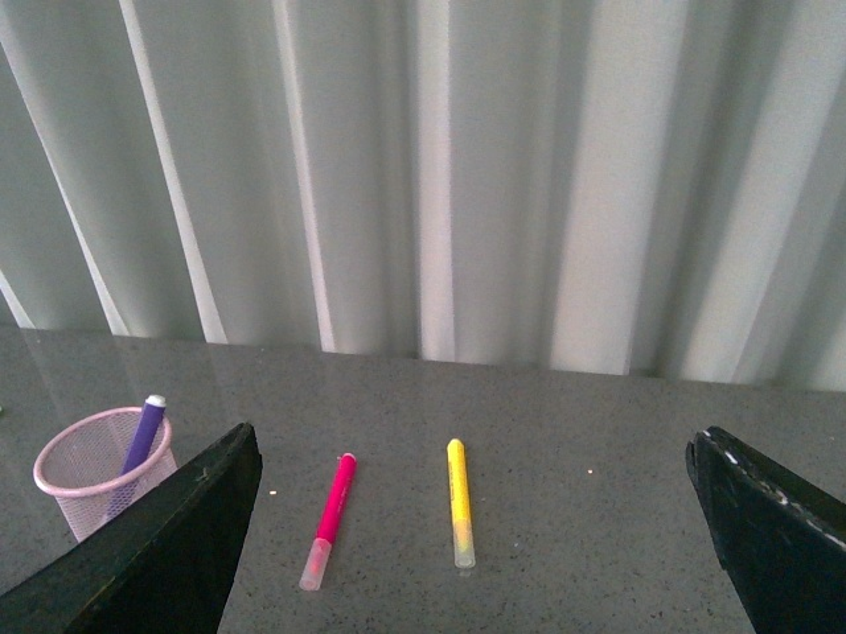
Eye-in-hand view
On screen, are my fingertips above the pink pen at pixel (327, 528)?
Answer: yes
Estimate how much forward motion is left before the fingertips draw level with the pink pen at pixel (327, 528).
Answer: 0.209 m
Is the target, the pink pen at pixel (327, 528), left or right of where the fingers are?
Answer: left
